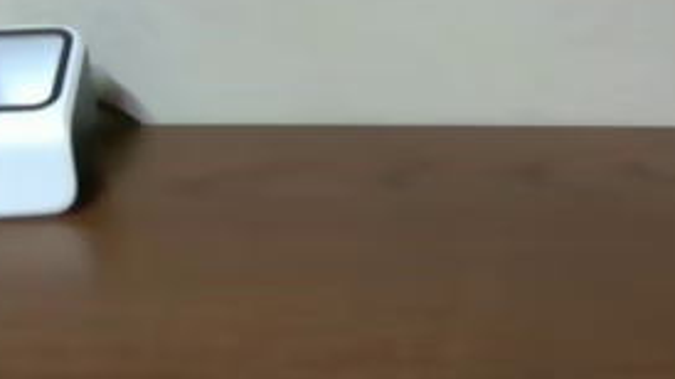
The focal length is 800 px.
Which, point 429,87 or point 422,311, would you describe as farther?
point 429,87

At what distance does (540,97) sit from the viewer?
59.8 cm

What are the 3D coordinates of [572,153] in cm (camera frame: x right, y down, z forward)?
(16.9, -2.5, 57.5)

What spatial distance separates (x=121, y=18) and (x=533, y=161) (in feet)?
1.023

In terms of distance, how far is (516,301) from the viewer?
0.417 m

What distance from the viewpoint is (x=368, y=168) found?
0.559 m

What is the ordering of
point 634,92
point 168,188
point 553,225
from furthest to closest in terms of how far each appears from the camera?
point 634,92
point 168,188
point 553,225

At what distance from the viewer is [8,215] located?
493 millimetres

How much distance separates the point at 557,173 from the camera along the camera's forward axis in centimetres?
54.7

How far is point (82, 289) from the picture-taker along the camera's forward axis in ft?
1.422

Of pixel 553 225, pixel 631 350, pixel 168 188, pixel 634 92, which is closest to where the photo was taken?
pixel 631 350

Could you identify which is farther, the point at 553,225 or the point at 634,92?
the point at 634,92

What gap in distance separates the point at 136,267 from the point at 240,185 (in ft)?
0.358

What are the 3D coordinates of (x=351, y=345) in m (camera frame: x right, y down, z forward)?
(0.007, 0.076, 0.386)

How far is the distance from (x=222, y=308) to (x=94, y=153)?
22.6 cm

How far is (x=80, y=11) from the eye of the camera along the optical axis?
58.7 cm

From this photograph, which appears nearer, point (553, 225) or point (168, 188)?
point (553, 225)

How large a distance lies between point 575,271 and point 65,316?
275 mm

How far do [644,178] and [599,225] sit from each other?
8.0 centimetres

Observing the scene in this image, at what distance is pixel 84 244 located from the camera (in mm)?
473

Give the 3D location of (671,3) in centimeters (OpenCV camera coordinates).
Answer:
(23.3, -12.9, 56.2)

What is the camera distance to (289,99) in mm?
610

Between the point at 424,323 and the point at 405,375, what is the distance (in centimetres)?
4.1
